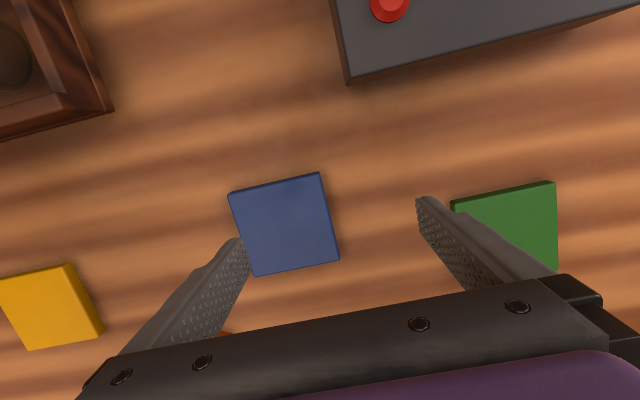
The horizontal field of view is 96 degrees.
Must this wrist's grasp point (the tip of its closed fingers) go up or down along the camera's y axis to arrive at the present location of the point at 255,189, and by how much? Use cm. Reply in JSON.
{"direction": "up", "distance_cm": 3.1}

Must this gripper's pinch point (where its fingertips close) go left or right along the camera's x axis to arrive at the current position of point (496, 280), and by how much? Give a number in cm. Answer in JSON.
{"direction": "right", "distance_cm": 4.8}

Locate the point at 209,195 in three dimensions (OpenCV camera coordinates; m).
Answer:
(-0.096, -0.004, 0.253)

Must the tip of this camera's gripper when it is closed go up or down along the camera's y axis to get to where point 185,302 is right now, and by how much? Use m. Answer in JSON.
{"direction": "down", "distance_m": 0.020}

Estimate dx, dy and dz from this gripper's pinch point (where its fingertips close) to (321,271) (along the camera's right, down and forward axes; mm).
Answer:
(-5, 44, 85)

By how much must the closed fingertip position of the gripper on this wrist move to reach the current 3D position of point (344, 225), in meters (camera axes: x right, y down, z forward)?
(0.015, 0.000, 0.072)

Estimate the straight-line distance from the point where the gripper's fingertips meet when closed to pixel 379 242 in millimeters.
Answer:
90

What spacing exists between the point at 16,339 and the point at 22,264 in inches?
3.66

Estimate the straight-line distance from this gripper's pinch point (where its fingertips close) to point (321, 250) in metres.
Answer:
0.070

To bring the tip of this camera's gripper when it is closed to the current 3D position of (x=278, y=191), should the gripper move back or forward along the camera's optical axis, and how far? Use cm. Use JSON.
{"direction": "forward", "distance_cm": 5.3}

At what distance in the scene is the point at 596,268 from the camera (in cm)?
25.9

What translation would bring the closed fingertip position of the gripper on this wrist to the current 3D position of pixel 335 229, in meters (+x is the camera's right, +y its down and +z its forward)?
(0.007, 0.004, 0.073)

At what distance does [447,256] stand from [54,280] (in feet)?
1.102

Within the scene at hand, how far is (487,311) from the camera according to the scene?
6.2cm

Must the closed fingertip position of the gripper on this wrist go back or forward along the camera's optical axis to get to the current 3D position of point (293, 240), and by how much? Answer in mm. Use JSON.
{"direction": "forward", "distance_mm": 64}

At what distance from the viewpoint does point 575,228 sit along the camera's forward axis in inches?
9.83

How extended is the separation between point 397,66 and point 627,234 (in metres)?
0.256

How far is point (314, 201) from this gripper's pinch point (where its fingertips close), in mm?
59

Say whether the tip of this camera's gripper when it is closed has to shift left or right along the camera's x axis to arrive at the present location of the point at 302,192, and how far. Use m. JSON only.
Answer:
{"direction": "left", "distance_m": 0.021}

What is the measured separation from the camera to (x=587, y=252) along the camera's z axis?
0.837 ft
